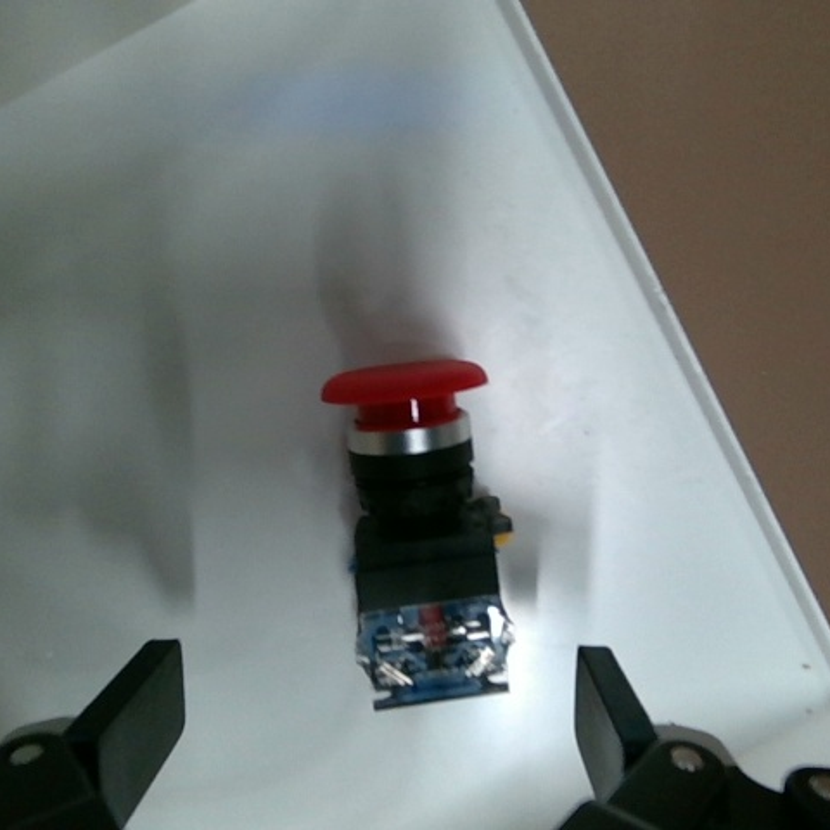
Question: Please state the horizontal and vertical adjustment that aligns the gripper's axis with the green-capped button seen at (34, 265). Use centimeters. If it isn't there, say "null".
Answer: null

